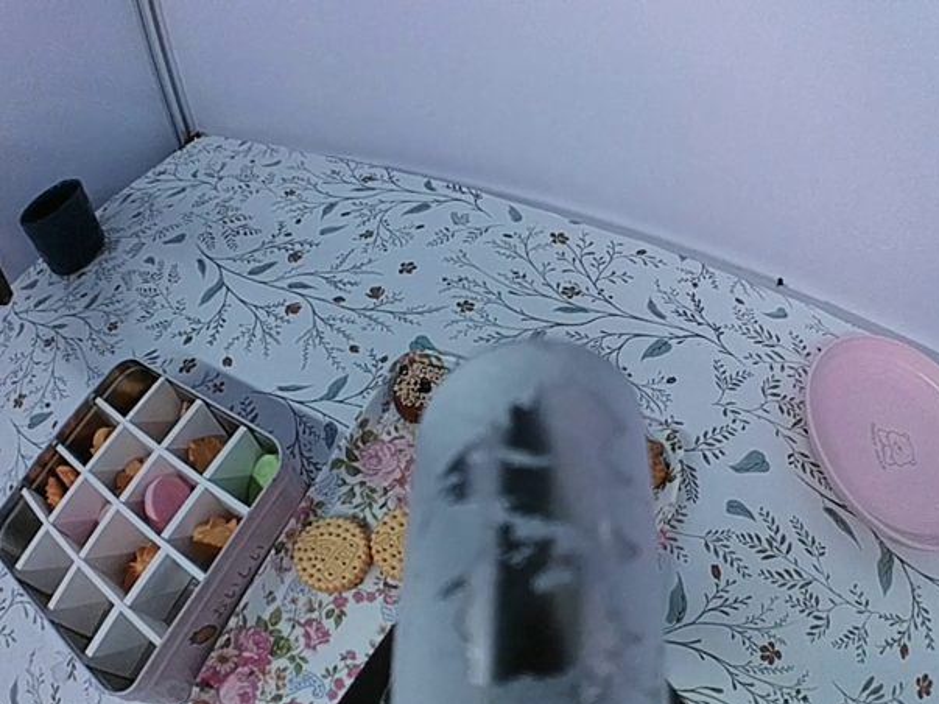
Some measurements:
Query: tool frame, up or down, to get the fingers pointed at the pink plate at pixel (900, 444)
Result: down
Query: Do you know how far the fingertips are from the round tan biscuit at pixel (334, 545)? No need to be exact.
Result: 23 cm
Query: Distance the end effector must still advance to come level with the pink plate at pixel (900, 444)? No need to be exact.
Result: 22 cm
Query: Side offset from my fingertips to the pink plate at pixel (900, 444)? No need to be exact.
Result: right: 32 cm
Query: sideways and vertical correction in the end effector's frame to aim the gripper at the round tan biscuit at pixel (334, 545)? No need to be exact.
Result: left: 10 cm, down: 13 cm
